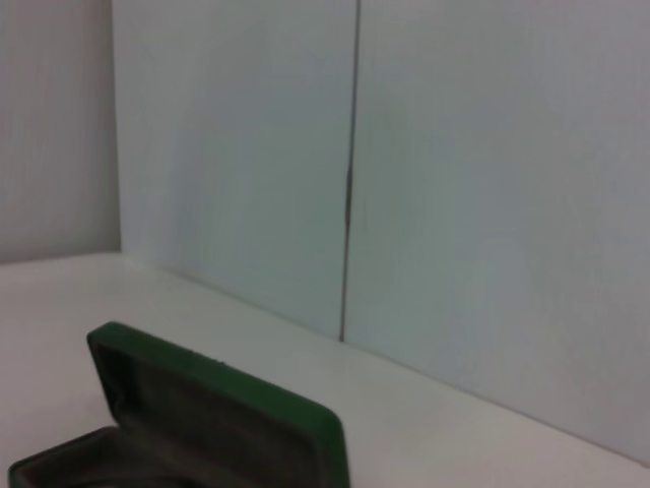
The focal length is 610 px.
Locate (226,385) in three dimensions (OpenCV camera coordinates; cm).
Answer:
(-4.6, 6.1, 26.8)

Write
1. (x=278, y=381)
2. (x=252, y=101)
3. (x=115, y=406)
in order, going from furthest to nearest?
1. (x=252, y=101)
2. (x=278, y=381)
3. (x=115, y=406)

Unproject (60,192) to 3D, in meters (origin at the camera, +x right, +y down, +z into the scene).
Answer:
(-0.310, -0.061, 0.708)

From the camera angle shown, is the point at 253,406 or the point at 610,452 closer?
the point at 253,406

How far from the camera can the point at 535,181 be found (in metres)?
0.375

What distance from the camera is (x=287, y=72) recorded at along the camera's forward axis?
1.678 ft

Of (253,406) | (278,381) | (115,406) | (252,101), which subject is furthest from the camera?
(252,101)

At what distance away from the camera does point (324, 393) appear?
42.2cm

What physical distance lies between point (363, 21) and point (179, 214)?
295mm

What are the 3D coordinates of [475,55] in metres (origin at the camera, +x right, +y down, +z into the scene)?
(0.091, -0.121, 0.393)

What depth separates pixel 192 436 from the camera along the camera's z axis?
309 millimetres

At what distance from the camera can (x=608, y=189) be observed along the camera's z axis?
0.348 metres

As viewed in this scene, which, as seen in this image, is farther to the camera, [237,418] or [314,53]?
[314,53]

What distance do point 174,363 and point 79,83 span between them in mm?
517

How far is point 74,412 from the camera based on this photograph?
1.233 ft

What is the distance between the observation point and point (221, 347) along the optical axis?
1.602 ft

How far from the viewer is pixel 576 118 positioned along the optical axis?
355 mm

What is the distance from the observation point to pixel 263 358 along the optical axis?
1.549ft

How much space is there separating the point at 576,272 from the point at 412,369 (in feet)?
0.500

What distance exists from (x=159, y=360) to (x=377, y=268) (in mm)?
217

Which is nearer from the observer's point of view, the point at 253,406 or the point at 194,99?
the point at 253,406

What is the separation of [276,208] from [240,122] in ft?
0.291

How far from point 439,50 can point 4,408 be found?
35.4cm
